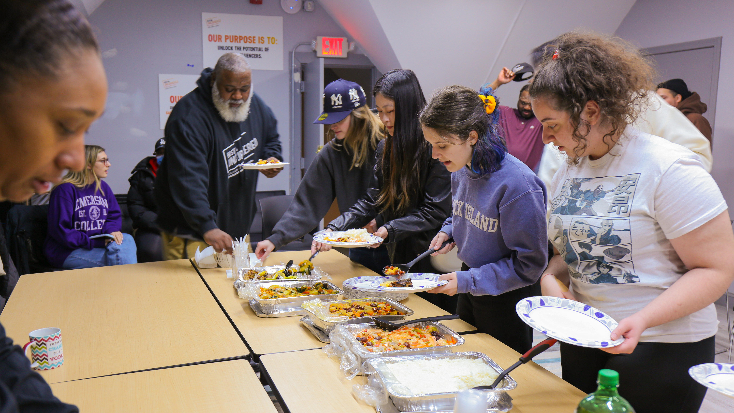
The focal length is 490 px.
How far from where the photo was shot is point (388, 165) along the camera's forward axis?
7.68 feet

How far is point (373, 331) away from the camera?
1.50 meters

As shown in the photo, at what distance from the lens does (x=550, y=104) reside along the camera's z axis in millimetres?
1281

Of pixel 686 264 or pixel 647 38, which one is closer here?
pixel 686 264

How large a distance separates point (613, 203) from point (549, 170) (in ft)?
3.94

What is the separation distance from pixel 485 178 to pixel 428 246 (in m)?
0.72

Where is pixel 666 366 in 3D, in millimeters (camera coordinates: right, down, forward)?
(731, 391, 1190)

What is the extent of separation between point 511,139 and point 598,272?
2473 millimetres

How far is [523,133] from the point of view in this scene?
11.6 ft

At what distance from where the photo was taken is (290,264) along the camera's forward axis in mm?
2230

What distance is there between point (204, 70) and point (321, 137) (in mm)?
2682

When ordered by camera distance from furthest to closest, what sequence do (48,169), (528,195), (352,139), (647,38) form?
(647,38) > (352,139) > (528,195) > (48,169)

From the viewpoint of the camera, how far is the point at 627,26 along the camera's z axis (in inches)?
196

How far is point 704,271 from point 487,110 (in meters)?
0.78

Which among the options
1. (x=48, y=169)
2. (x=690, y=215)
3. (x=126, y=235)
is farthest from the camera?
(x=126, y=235)

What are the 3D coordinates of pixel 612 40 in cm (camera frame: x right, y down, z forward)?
(67, -45, 133)

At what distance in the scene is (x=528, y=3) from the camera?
4.25m

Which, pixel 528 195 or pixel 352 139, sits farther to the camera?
pixel 352 139

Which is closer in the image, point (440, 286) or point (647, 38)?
point (440, 286)

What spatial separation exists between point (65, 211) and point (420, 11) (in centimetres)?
319

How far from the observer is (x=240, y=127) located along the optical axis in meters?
2.89

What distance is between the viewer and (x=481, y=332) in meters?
1.67

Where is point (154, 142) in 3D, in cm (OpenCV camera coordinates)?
(-232, -69, 532)
